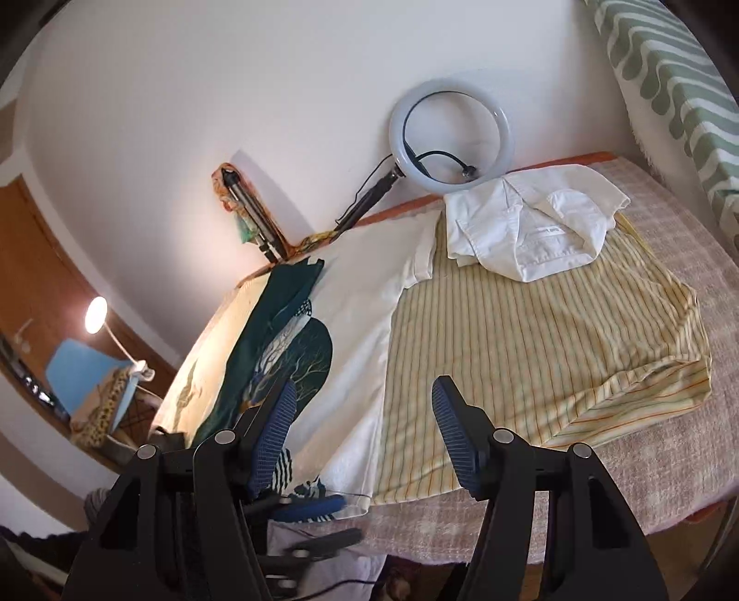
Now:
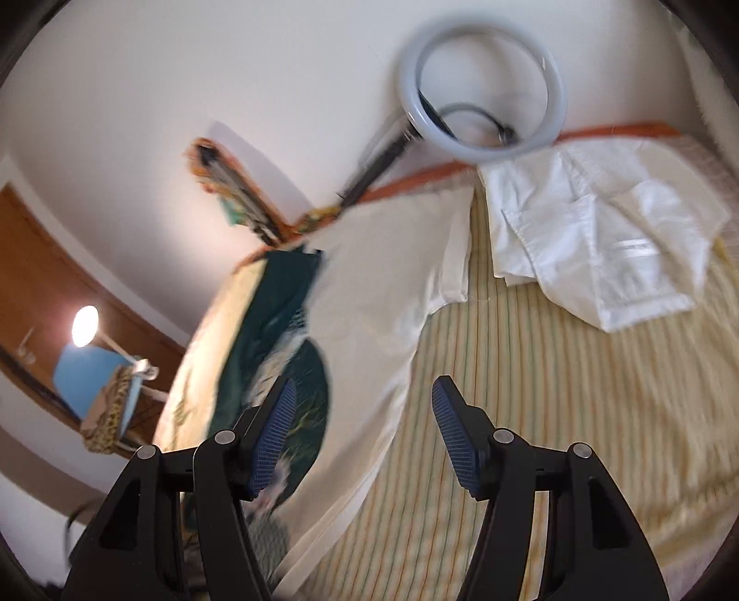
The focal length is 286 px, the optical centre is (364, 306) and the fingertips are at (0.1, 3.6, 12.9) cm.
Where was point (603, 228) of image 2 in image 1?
[525, 223]
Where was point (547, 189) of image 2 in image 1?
[488, 203]
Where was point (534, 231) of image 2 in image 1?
[475, 229]
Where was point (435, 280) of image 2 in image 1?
[409, 267]
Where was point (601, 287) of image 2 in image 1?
[521, 257]
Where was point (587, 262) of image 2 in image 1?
[510, 243]
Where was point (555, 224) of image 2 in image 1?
[490, 223]
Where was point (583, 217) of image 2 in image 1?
[511, 218]
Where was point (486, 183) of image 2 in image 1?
[447, 205]
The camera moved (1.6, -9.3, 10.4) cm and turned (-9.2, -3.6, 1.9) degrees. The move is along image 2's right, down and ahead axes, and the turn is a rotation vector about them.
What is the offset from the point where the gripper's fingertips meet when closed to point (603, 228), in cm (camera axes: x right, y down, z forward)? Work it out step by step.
Match in image 1: (525, 223)
Lens distortion: large, but it mostly cancels out here
Corrected for the turn = (525, 223) rotated by (9.2, 3.6, -1.9) degrees = (557, 159)
Disparity in y = 159 − 228 = -69 px
Pixels from centre = 159 − 306 = -147 px
Depth = (focal length × move down − pixels from centre × move ahead) ÷ disparity = (286 × (-9.3) − (-147) × 10.4) ÷ (-69) = (-2659.8 − (-1528.8)) ÷ (-69) = -1131 ÷ (-69) = 16.4 cm
Right of the camera ≈ 19.5 cm
Down from the camera ≈ -6.3 cm
Offset = (right, down, depth) − fingertips = (19.5, -6.3, 16.4) − (0.1, 3.6, 12.9) = (19.4, -9.9, 3.5) cm
If I closed now, would that point be between the fingertips? no
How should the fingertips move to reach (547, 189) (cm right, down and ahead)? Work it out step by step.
Match in image 1: (488, 203)
Lens distortion: too large to triangulate
Estimated depth ≈ 21.8 cm
Right of the camera ≈ 17.8 cm
Down from the camera ≈ -11.3 cm
Offset = (right, down, depth) − fingertips = (17.8, -11.3, 21.8) − (0.1, 3.6, 12.9) = (17.7, -14.9, 8.9) cm
If I closed now, would that point be between the fingertips? no
